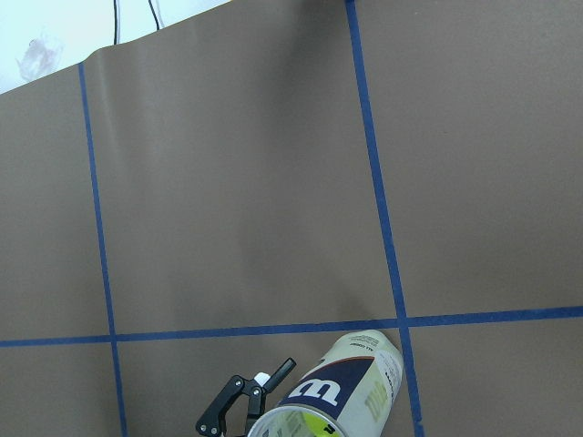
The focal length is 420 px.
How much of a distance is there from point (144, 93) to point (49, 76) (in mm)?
188

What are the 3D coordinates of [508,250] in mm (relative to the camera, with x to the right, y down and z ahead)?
(207, 32, 401)

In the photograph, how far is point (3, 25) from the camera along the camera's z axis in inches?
32.59

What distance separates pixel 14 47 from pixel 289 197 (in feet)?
2.283

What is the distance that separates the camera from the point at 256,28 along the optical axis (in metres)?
0.502

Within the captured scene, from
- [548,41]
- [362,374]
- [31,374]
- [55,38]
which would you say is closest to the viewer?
[362,374]

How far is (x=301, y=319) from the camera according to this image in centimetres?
48.3

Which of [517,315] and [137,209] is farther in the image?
[137,209]

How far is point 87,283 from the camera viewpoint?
1.999ft

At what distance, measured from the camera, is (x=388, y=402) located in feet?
1.099

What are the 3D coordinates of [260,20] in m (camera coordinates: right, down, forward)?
(-0.038, -0.234, 0.500)

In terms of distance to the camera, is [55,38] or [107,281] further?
[55,38]

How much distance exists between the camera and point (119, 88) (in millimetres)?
583

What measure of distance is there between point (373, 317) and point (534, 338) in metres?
0.152

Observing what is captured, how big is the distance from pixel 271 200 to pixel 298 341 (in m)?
0.167

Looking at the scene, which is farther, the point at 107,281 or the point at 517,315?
the point at 107,281

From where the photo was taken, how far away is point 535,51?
0.392 meters

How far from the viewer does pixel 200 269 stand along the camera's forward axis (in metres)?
0.535

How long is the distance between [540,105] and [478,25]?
99 millimetres

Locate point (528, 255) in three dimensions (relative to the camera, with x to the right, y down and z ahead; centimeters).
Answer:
(22.3, 3.6, 39.5)

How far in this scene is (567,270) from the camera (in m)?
0.383

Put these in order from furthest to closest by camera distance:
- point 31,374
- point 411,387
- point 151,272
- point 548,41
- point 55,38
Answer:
point 55,38 → point 31,374 → point 151,272 → point 411,387 → point 548,41

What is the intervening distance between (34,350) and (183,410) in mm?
286
